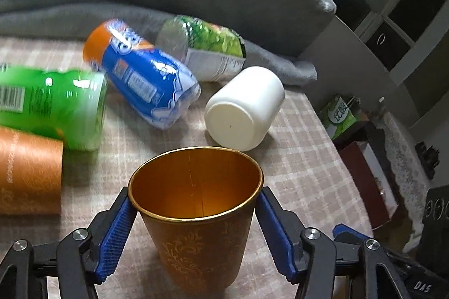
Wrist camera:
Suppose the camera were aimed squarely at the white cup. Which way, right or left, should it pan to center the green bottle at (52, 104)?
left
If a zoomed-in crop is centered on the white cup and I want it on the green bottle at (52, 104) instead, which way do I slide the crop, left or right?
left
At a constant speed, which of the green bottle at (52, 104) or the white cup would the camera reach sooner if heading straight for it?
the green bottle
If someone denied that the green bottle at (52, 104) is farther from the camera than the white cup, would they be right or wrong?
right
